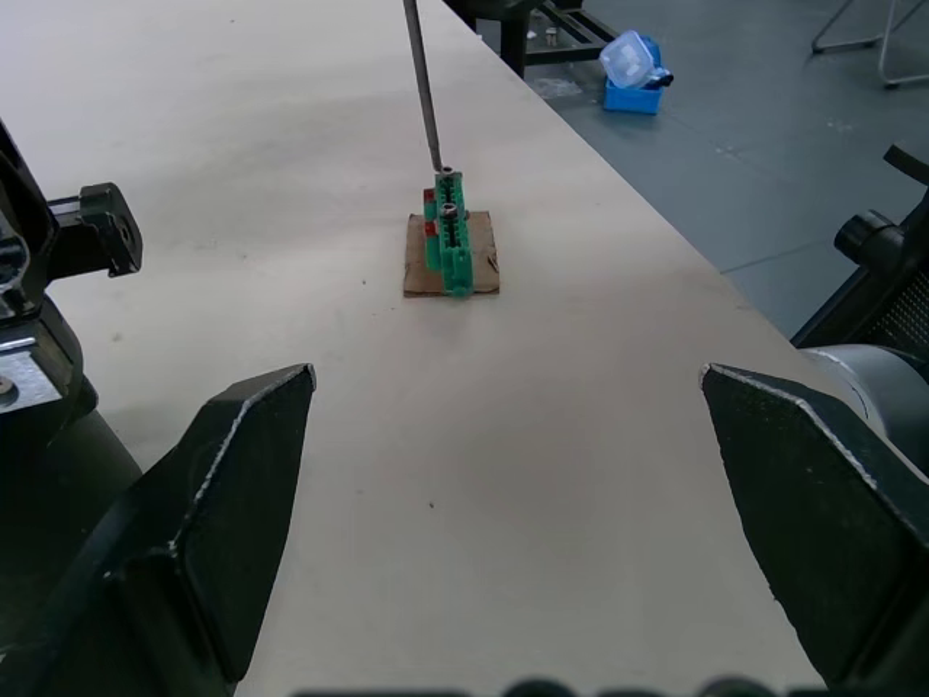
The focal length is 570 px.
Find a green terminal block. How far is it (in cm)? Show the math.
Pixel: (443, 202)
Opposite edges: (424, 235), (468, 230)
Size in the image = sqrt((468 - 424)**2 + (235 - 230)**2) = 44 px
Real size ~ 1.3 cm
Distance from the camera = focal length * real size / size in the image = 570 * 1.3 / 44 = 16.8 cm
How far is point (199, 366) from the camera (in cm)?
14.5
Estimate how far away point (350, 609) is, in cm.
10.3
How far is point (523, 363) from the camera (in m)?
0.145
